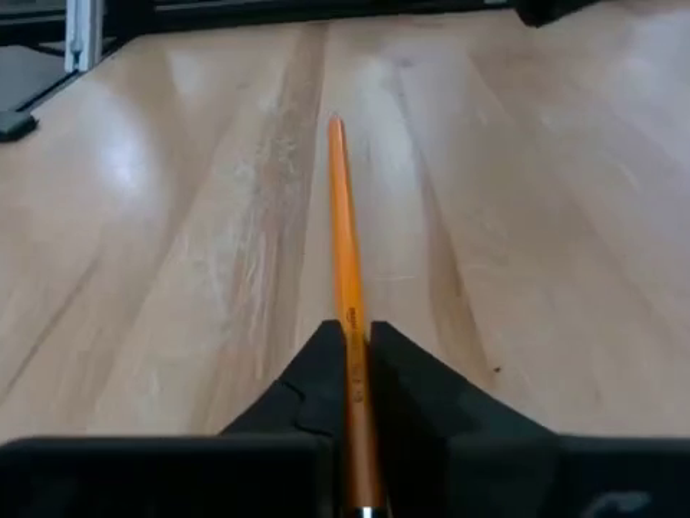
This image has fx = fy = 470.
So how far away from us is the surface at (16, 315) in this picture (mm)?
around 170 millimeters
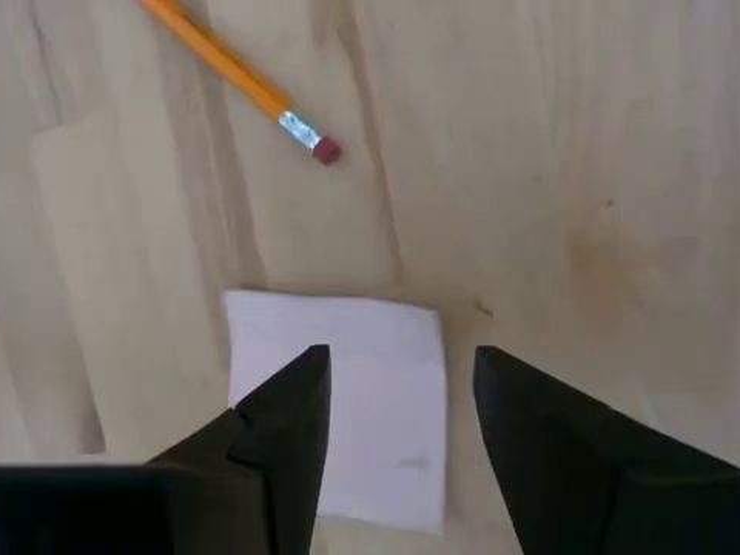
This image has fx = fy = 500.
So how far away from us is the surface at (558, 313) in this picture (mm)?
around 138 millimeters
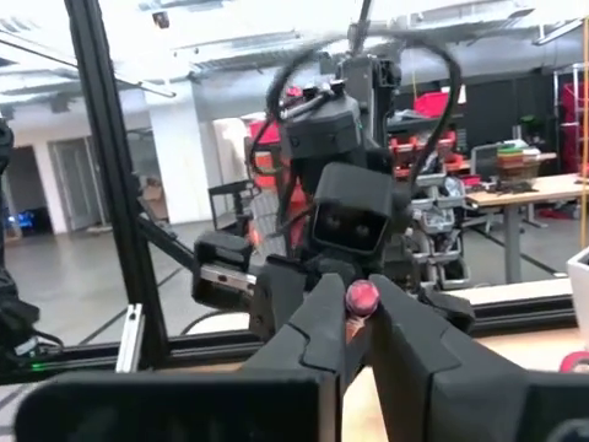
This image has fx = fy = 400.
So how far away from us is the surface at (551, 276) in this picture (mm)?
around 2666 millimeters
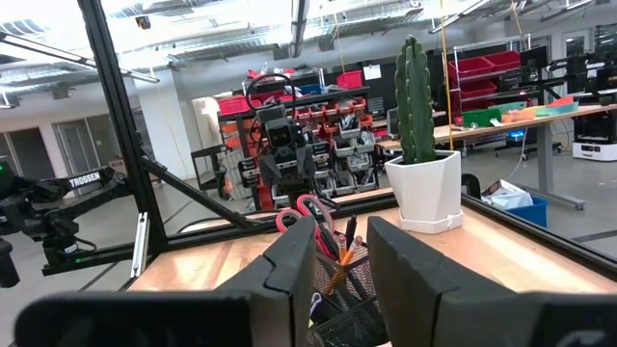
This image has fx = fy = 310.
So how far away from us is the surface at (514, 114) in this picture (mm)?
around 2382 millimeters
